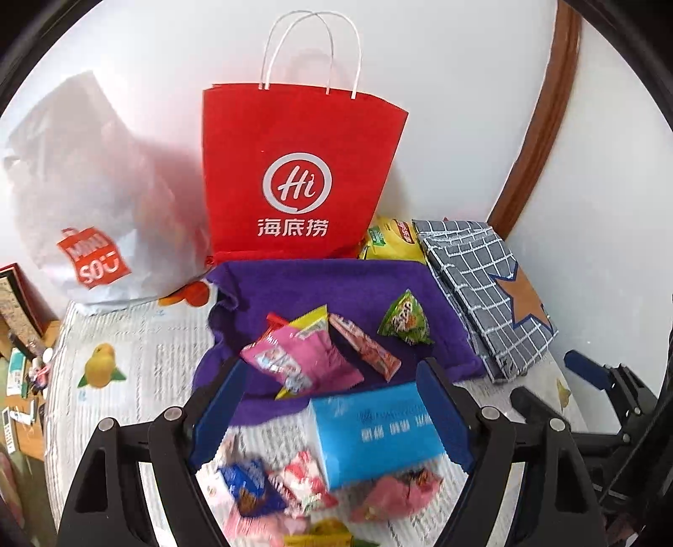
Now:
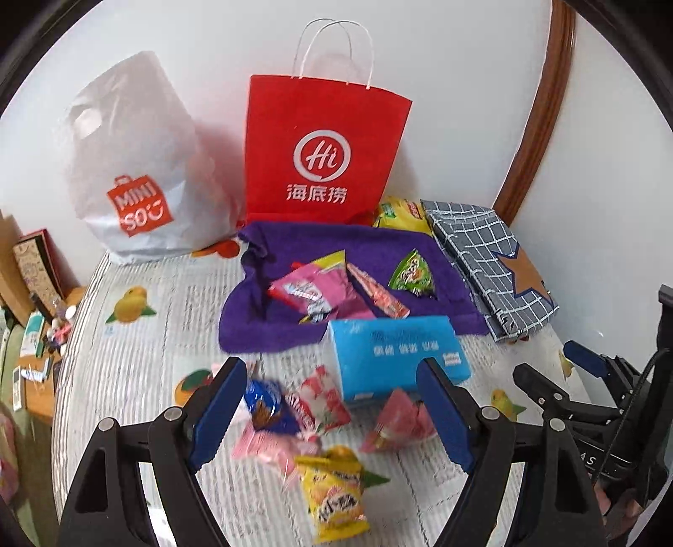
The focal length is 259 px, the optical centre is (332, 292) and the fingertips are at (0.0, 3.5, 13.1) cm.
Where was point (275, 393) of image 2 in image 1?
[258, 476]
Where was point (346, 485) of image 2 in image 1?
out of view
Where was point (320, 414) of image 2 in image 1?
[306, 499]
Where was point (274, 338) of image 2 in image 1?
[252, 415]
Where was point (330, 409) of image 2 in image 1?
[316, 495]
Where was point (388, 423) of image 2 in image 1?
[378, 503]
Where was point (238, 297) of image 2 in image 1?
[208, 367]
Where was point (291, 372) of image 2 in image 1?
[273, 446]
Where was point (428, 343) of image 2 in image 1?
[422, 417]
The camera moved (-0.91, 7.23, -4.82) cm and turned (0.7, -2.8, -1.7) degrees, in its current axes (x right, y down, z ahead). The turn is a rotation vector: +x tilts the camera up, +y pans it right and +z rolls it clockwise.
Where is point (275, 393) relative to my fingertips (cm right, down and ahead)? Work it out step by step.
Same point in image 1: (258, 476)
Lens distortion: too large to triangulate
Depth by eye ≈ 24.1 cm
Right of the camera ≈ -5.6 cm
Down from the camera ≈ 10.1 cm
Offset = (right, down, depth) - fingertips = (-5.6, 10.1, 24.1) - (0.0, 3.5, 13.1) = (-5.6, 6.6, 11.0) cm
Between the fingers? no
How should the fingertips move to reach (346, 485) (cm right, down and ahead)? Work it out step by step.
Same point in image 1: out of view, so can't triangulate
Depth by eye ≈ 16.8 cm
Right of the camera ≈ 1.2 cm
Down from the camera ≈ 15.8 cm
Offset = (right, down, depth) - fingertips = (1.2, 15.8, 16.8) - (0.0, 3.5, 13.1) = (1.2, 12.3, 3.7) cm
Between the fingers? no
